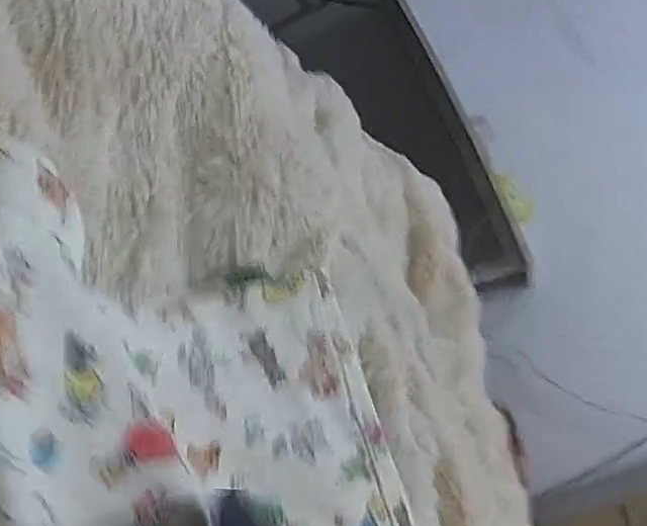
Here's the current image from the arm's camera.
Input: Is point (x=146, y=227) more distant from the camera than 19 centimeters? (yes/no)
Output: yes
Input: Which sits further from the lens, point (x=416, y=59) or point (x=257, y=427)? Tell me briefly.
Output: Out of point (x=257, y=427) and point (x=416, y=59), the one further from the camera is point (x=416, y=59).
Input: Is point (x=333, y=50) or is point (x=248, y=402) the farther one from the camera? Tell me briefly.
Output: Checking point (x=333, y=50) against point (x=248, y=402), the farther from the camera turns out to be point (x=333, y=50).
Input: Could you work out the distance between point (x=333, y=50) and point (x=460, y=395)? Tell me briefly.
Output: Between point (x=333, y=50) and point (x=460, y=395), the distance is 129.8 centimeters.
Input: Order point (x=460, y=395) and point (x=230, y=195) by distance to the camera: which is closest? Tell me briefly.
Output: Of point (x=460, y=395) and point (x=230, y=195), the lower depth value goes to point (x=230, y=195).
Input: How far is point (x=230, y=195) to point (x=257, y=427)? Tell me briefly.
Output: From point (x=230, y=195) to point (x=257, y=427) it is 9.1 centimeters.
